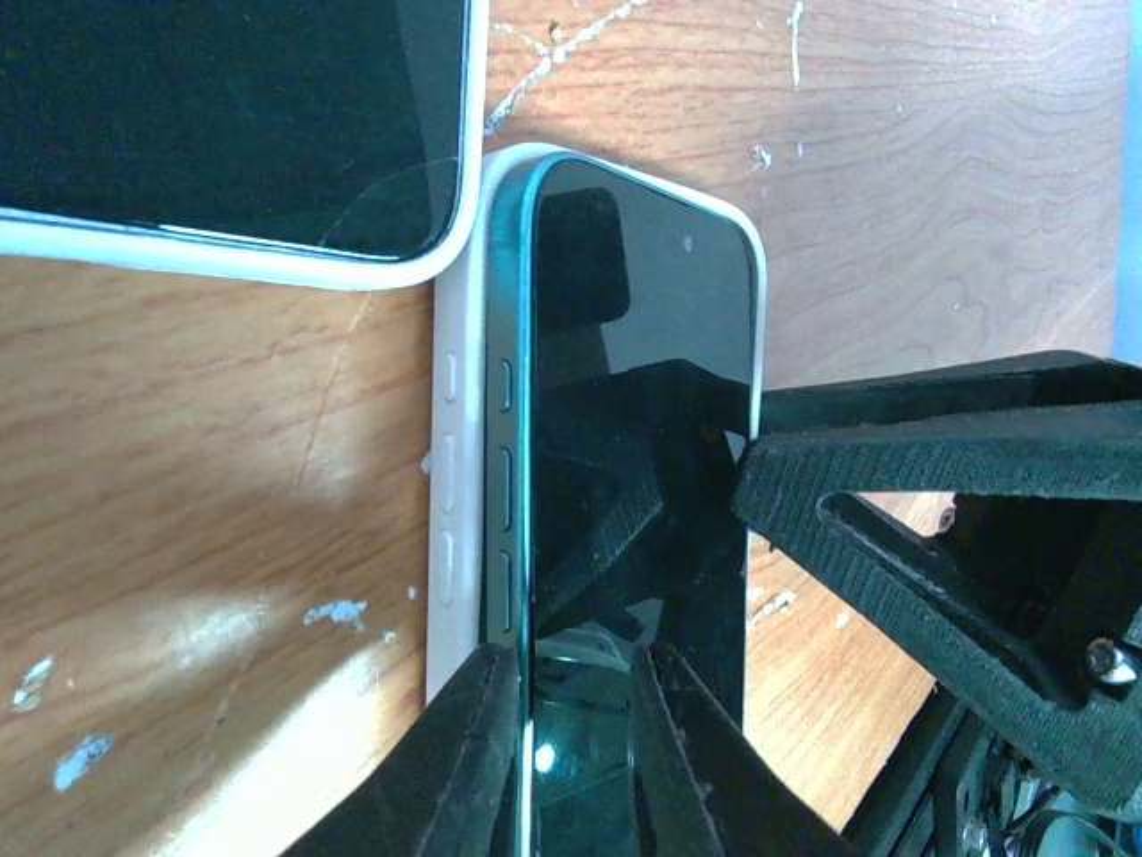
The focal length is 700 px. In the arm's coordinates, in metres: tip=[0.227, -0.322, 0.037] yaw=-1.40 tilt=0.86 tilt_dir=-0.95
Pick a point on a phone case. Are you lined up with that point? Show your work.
Phone case: pixel (29, 232)
Going straight down, the gripper lands at: (537, 669)
Gap right in the image ≈ -0.054 m
Gap up in the image ≈ 0.056 m
Image right, in the arm's axes = (cos(yaw), sin(yaw)) = (cos(-1.40), sin(-1.40)) = (0.170, -0.985)
Image up, in the arm's axes = (-sin(yaw), cos(yaw)) = (0.985, 0.170)
Move = gap right · image right + gap up · image up = -0.054 · (0.170, -0.985) + 0.056 · (0.985, 0.170) = (0.046, 0.063) m
Target = tip + move = (0.227, -0.322) + (0.046, 0.063) = (0.273, -0.259) m
Length of the move = √(0.046² + 0.063²) = 0.078 m
Lined up (within 0.02 m)? 0.078 ≥ 0.02, so no
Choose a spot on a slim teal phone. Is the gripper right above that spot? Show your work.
Slim teal phone: pixel (625, 325)
Going straight down, the gripper lands at: (537, 669)
Gap right in the image ≈ 0.023 m
Gap up in the image ≈ 0.050 m
Image right, in the arm's axes = (cos(yaw), sin(yaw)) = (cos(-1.40), sin(-1.40)) = (0.170, -0.985)
Image up, in the arm's axes = (-sin(yaw), cos(yaw)) = (0.985, 0.170)
Move = gap right · image right + gap up · image up = 0.023 · (0.170, -0.985) + 0.050 · (0.985, 0.170) = (0.053, -0.014) m
Target = tip + move = (0.227, -0.322) + (0.053, -0.014) = (0.280, -0.336) m
Length of the move = √(0.053² + (-0.014)²) = 0.055 m
Lined up (within 0.02 m)? 0.055 ≥ 0.02, so no
